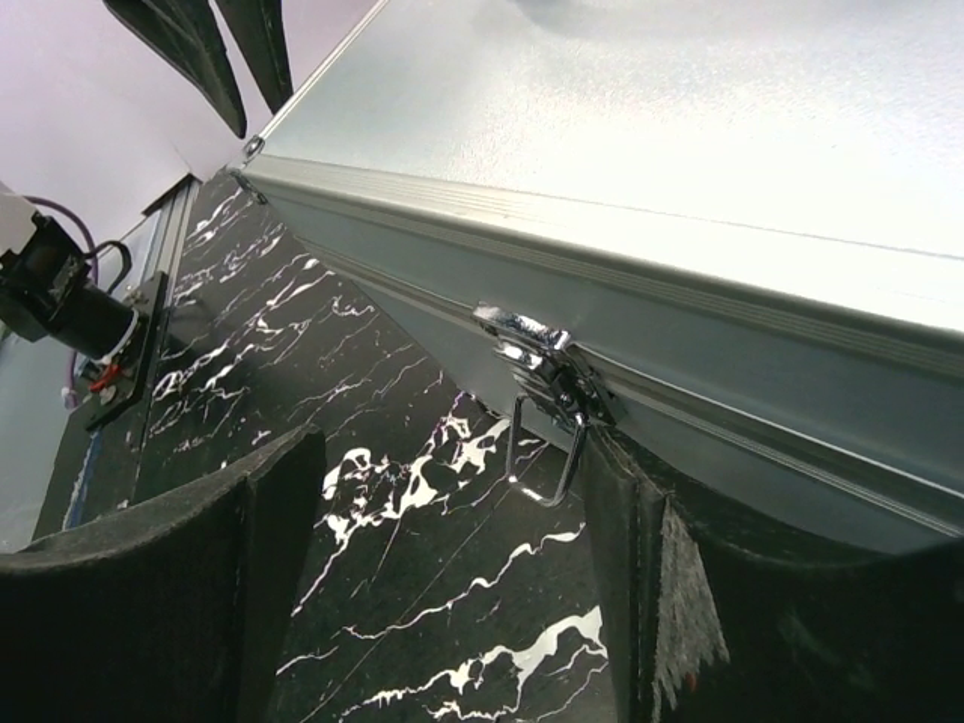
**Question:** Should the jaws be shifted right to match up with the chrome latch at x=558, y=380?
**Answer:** Yes.

